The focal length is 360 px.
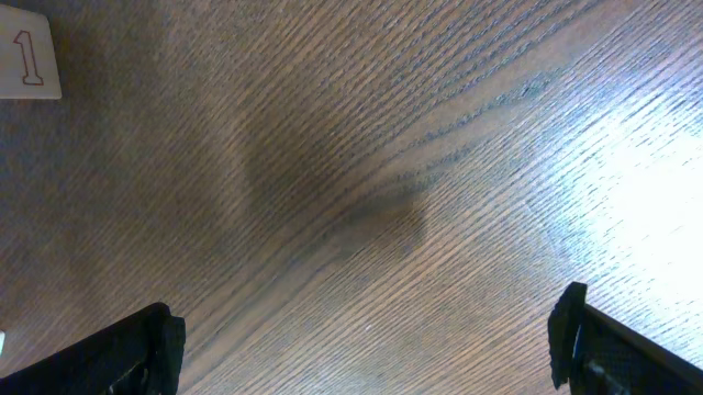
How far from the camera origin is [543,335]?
15.0cm

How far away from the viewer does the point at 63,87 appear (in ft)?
0.46

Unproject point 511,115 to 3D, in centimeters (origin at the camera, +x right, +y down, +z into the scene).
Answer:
(5.9, -2.9, 12.8)

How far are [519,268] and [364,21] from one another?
4.42 inches

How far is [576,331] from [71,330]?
21.3cm

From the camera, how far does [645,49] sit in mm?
119

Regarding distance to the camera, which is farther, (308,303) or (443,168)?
(308,303)

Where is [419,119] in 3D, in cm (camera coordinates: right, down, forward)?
(2.6, -2.9, 13.2)

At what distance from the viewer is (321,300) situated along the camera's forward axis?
156 mm

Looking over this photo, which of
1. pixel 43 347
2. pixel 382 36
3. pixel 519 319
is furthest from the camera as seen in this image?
pixel 43 347

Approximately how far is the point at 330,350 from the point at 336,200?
7.2 centimetres

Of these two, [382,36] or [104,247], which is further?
[104,247]

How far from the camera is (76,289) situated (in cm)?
16.7

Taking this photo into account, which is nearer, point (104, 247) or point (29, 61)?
point (29, 61)

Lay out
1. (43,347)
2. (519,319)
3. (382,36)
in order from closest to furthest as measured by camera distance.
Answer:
(382,36) < (519,319) < (43,347)

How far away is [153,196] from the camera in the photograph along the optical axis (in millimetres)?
150

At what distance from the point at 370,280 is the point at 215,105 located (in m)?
0.09

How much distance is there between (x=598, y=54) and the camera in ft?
0.40

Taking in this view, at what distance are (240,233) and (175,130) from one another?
0.05 metres

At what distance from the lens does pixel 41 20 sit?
131 millimetres

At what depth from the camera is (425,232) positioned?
0.14 meters

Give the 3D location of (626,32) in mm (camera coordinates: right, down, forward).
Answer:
(93, -55, 118)

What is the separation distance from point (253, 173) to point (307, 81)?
4.2 cm
